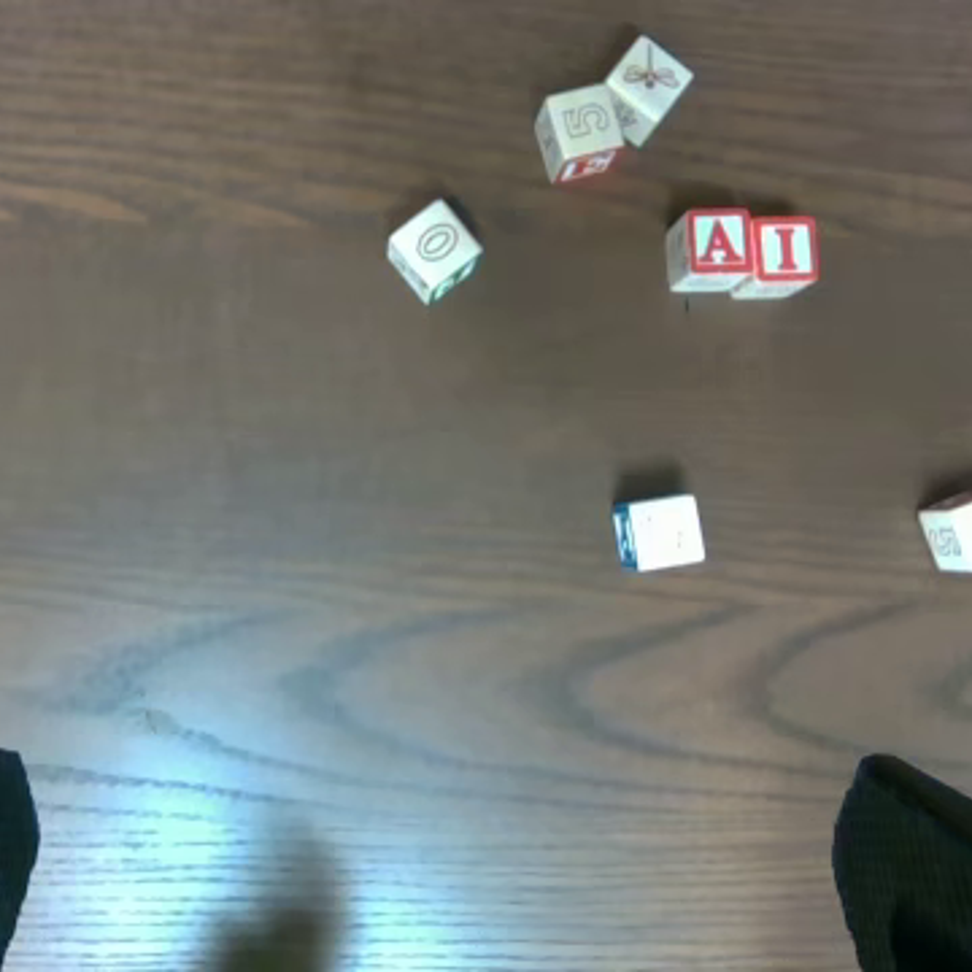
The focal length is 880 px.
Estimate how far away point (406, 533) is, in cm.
40.9
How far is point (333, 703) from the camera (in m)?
0.40
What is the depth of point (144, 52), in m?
0.41
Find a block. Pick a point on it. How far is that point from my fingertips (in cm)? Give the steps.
Where the fingertips would meet: at (418, 798), depth ≈ 9.5 cm
Block: at (430, 252), depth ≈ 38.6 cm
Ahead = object depth - fingertip depth = 38.6 - 9.5 = 29.1 cm
Right of the fingertips ≈ 0.2 cm
Down from the fingertips ≈ -13.7 cm
Straight-line distance = √(ahead² + right² + down²) = √(29.1² + 0.2² + (-13.7)²) = 32.2 cm
